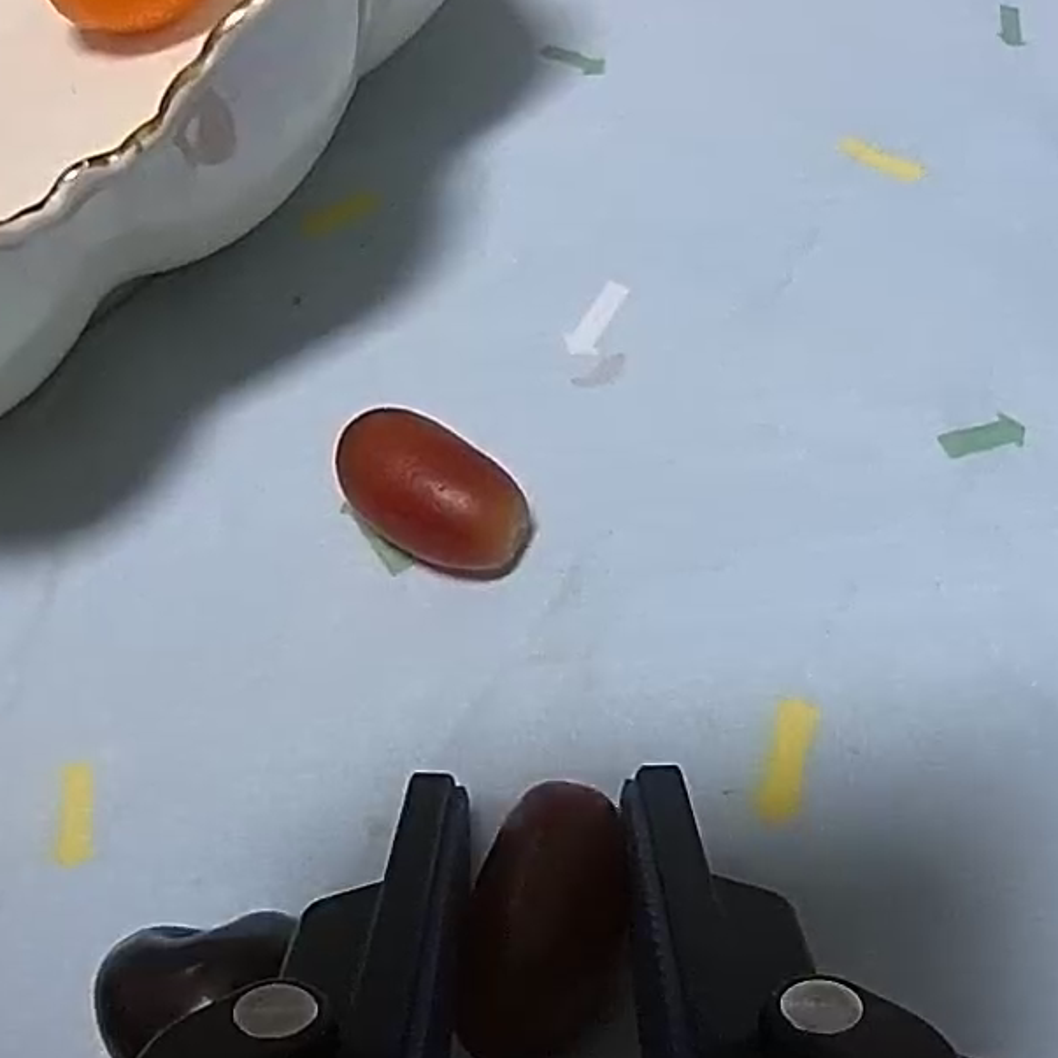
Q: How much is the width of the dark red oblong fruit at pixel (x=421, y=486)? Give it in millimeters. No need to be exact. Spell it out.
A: seventeen millimetres
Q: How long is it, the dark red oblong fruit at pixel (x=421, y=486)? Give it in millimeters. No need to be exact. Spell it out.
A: thirty millimetres
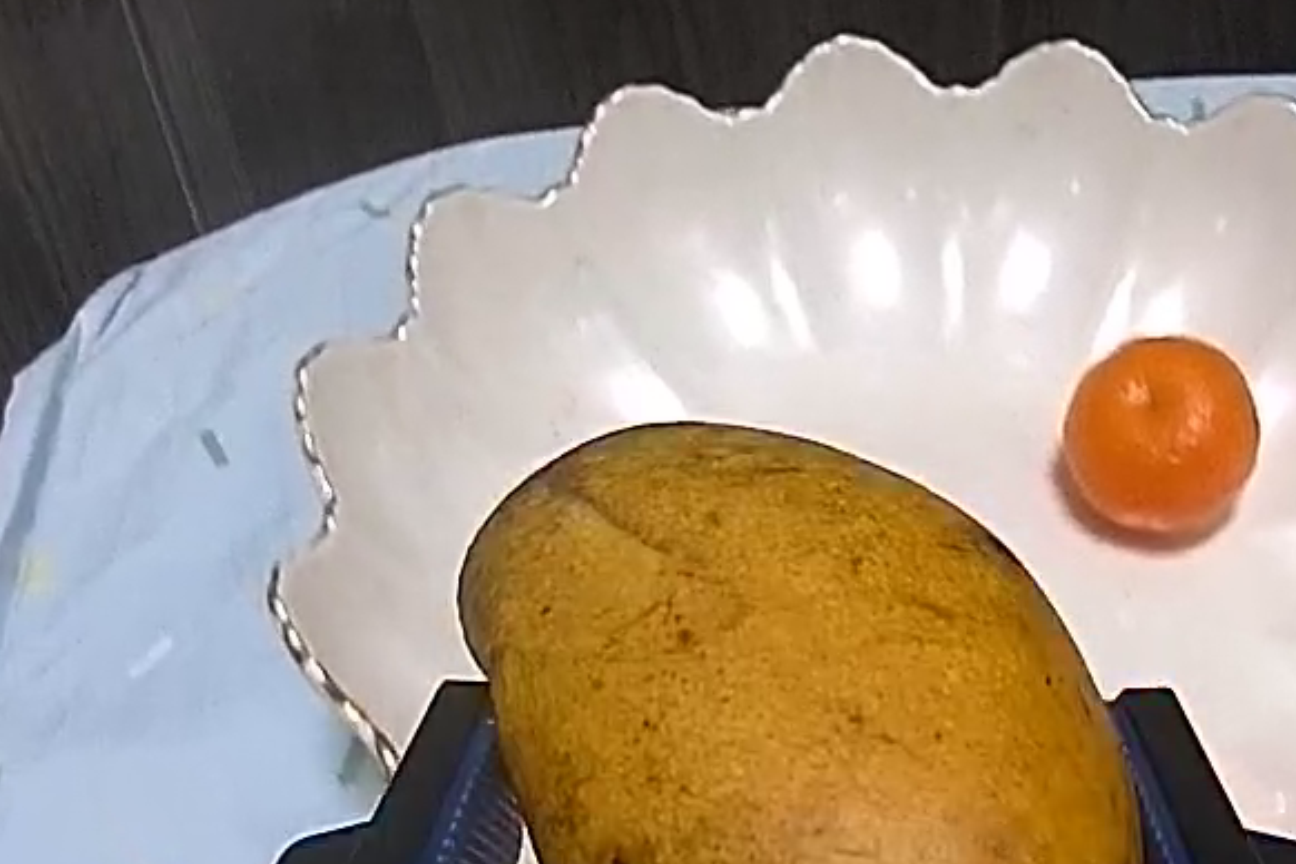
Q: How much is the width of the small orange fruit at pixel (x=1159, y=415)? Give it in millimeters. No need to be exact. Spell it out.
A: forty-six millimetres
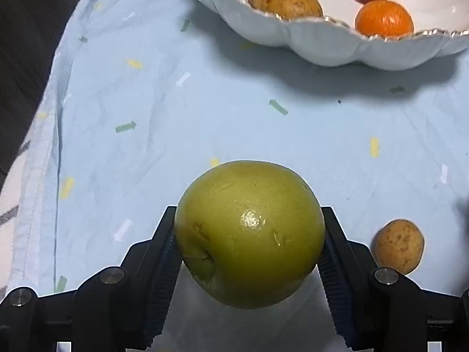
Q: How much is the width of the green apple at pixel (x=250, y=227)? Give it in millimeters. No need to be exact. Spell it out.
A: forty-three millimetres
